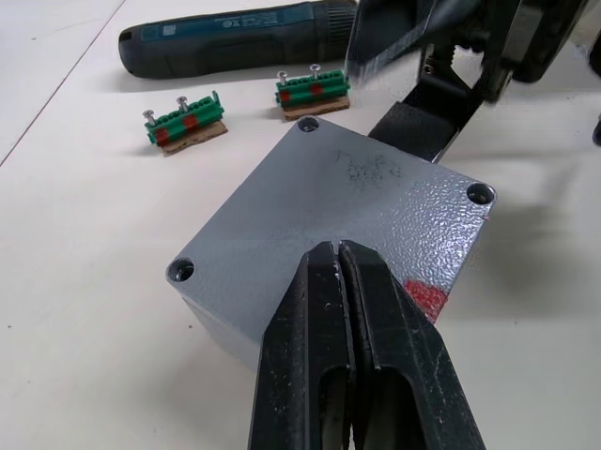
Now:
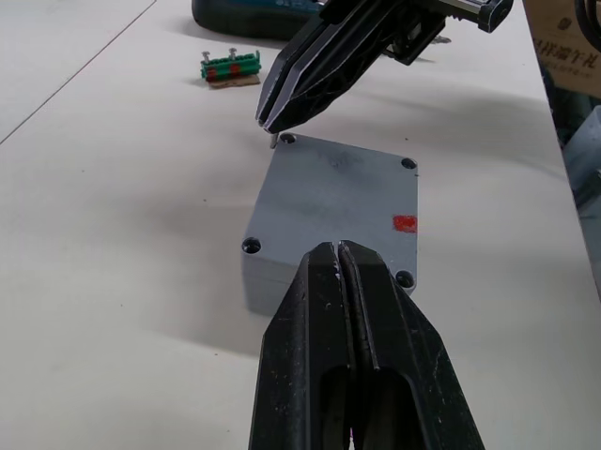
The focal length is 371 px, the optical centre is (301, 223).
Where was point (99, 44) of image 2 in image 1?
[16, 131]
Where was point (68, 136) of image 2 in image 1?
out of view
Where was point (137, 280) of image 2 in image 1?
out of view
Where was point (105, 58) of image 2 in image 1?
[25, 148]
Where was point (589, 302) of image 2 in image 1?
out of view
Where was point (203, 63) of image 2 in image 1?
[148, 125]
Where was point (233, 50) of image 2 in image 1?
[182, 99]
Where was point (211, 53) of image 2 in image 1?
[156, 111]
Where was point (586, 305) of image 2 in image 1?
out of view
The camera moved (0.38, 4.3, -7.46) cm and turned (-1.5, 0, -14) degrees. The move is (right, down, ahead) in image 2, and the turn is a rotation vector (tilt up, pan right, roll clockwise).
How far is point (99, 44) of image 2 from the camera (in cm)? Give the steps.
Same point in image 1: (16, 131)
Lens distortion: too large to triangulate
Estimated depth ≈ 32.6 cm
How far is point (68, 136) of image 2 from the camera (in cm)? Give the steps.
Same point in image 1: out of view, so can't triangulate
Estimated depth ≈ 25.7 cm
